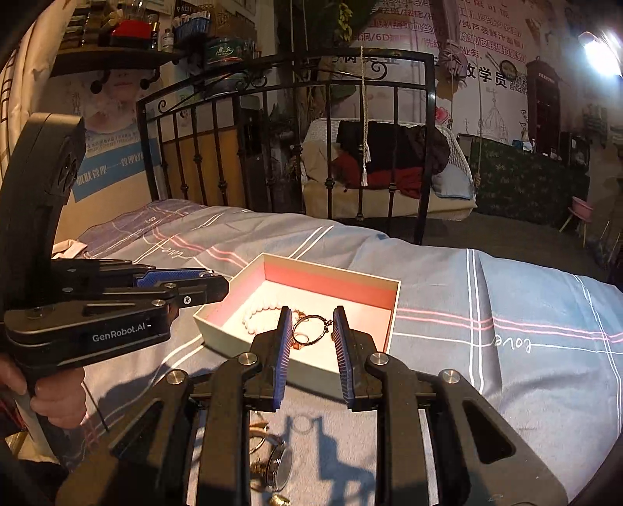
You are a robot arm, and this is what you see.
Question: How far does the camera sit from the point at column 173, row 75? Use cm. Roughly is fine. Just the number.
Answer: 95

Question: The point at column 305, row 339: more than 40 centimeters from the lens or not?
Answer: no

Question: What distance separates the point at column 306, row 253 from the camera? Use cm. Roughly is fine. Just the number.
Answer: 43

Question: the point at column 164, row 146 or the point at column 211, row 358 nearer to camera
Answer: point at column 211, row 358

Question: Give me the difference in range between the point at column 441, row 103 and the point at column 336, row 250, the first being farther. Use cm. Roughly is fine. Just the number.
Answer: 140

